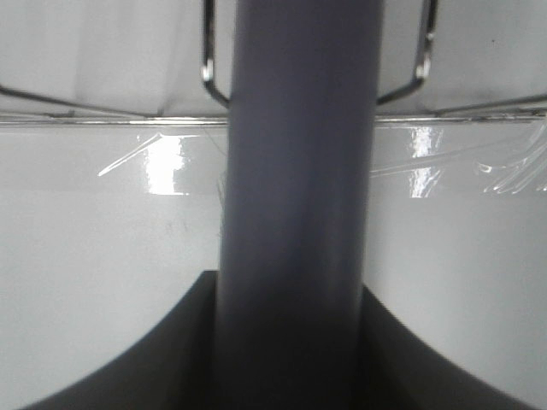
What is the depth value of point <526, 117>? (in centimeters)
roughly 17.4 cm
What distance is point <204, 216> from the camera at? (in centimeters)
roughly 18.7 cm
Need depth of point <214, 85> from the camera. (in centimeters)
roughly 17.5 cm
How far would I have to move to get from point <214, 85> to point <526, 117> in a straight line? (in centimeters)
roughly 12.6 cm
Going by depth from the camera, is point <169, 221> the nearer one relative to point <332, 130>? Answer yes or no.
no
